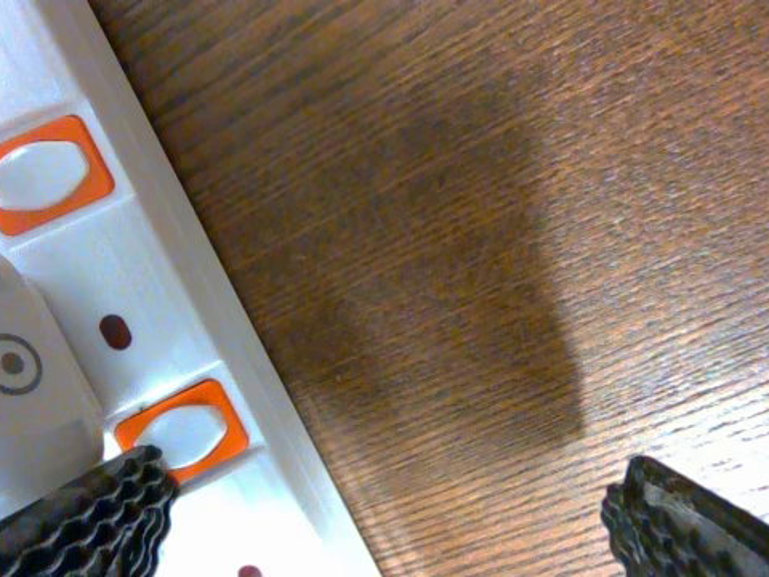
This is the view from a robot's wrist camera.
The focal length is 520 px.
What would it take, sideways and vertically, for the arm to point at the power symbol at (12, 364)?
A. 6 centimeters left / 3 centimeters down
B. 6 centimeters right / 3 centimeters up
C. 6 centimeters left / 3 centimeters up
D. 6 centimeters right / 3 centimeters down
C. 6 centimeters left / 3 centimeters up
teleop check: sideways distance from claw to the orange-red switch at (180, 433)?
A. 4 centimeters right
B. 4 centimeters left
B. 4 centimeters left
